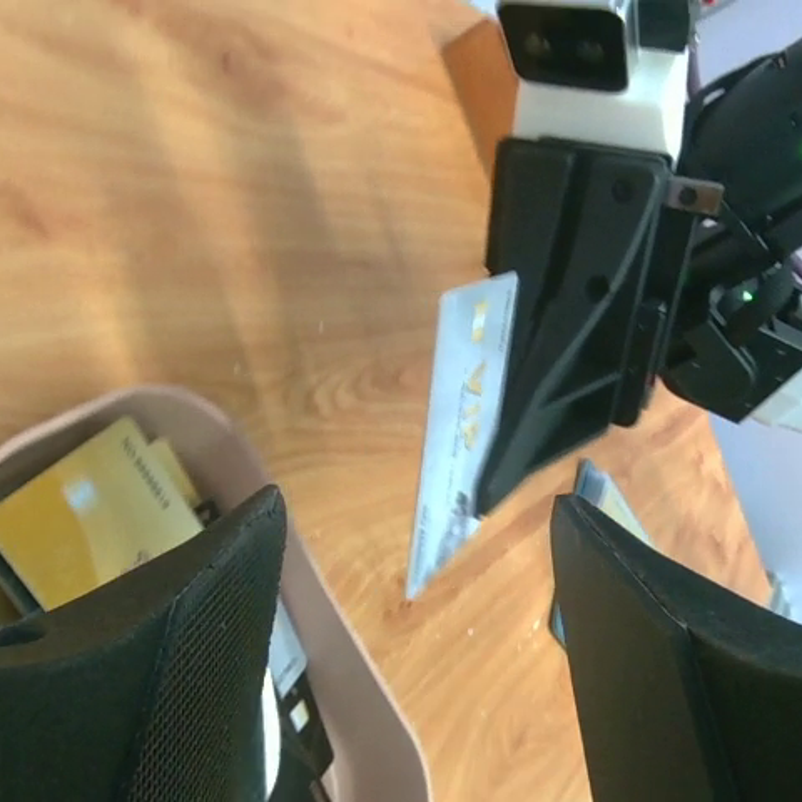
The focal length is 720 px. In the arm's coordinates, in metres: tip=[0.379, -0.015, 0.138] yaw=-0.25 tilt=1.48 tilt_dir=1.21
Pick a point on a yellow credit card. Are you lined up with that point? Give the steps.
Yellow credit card: pixel (97, 517)
Going straight down, the gripper lands at: (93, 611)
Gap right in the picture: about -0.019 m
Gap up in the picture: about 0.018 m
Picture right, in the arm's axes = (cos(yaw), sin(yaw)) = (cos(-0.25), sin(-0.25)) = (0.969, -0.247)
Picture up, in the arm's axes = (-sin(yaw), cos(yaw)) = (0.247, 0.969)
Move = gap right * picture right + gap up * picture up = -0.019 * (0.969, -0.247) + 0.018 * (0.247, 0.969) = (-0.014, 0.022) m
Target = tip + move = (0.379, -0.015) + (-0.014, 0.022) = (0.365, 0.007) m
Distance to move = sqrt((-0.014)^2 + 0.022^2) = 0.026 m
Lined up (within 0.02 m)? 0.026 >= 0.02, so no
